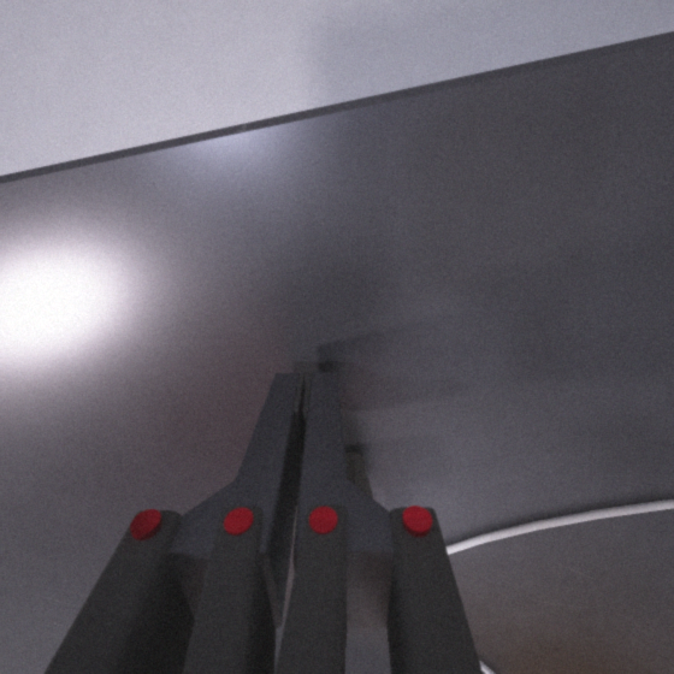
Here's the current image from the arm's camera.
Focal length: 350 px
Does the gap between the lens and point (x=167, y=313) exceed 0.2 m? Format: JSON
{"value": false}
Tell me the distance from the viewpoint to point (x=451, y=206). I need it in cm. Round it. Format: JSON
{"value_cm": 9}
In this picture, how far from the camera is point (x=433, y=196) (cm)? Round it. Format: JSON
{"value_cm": 9}
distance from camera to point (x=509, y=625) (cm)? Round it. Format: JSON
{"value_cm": 18}
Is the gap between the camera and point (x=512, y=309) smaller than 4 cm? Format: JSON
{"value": false}
